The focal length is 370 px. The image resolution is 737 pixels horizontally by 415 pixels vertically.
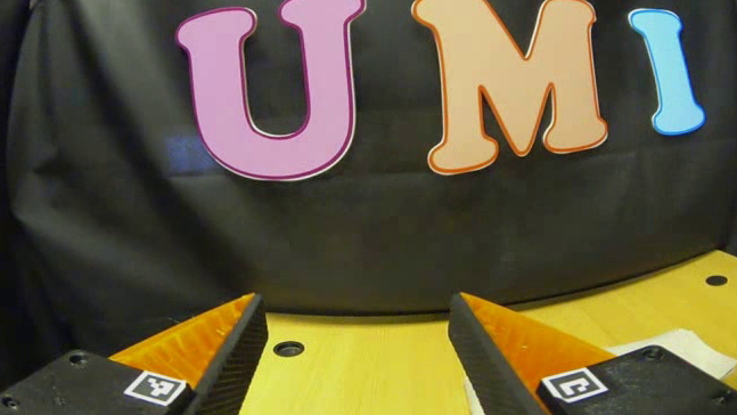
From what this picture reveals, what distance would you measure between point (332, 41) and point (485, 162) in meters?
0.30

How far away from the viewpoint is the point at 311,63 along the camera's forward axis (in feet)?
1.57

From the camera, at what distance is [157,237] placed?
58.8 centimetres

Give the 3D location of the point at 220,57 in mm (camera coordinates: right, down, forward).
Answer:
(-230, -253, 482)

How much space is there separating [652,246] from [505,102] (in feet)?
1.55

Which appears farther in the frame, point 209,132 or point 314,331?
point 314,331

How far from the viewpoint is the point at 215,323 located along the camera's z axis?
12.4 centimetres

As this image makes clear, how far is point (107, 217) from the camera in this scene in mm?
562

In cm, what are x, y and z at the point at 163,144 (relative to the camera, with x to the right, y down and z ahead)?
(-34.1, -10.6, 52.9)

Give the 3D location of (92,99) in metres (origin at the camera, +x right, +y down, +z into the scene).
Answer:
(-0.502, -0.193, 0.495)

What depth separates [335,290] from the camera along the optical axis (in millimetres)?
619

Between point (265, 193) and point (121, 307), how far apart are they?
45.5 cm

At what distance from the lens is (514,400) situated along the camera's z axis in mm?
78

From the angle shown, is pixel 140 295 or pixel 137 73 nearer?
pixel 137 73

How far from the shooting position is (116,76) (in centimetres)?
48.7

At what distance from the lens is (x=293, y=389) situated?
47.9cm

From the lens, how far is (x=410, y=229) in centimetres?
56.2

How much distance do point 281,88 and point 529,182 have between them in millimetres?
414

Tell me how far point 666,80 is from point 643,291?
1.548 ft

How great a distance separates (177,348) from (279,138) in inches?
17.90
